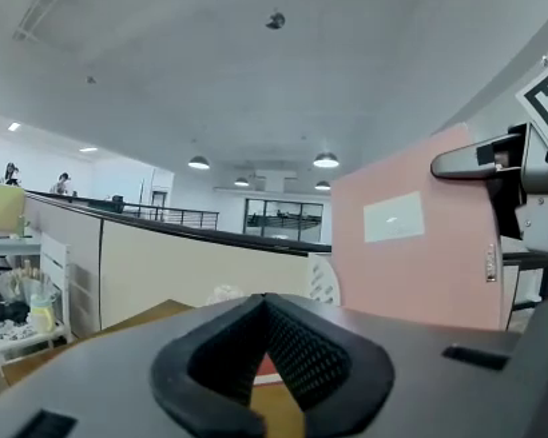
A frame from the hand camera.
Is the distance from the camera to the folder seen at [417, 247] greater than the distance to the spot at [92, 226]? No.
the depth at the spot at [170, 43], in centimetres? 211.5 cm.
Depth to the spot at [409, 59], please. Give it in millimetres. 2162 mm.
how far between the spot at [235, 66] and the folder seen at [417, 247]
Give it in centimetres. 365.5 cm.
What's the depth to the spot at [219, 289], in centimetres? 54.7 cm.
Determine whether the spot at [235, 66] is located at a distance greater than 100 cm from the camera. Yes.
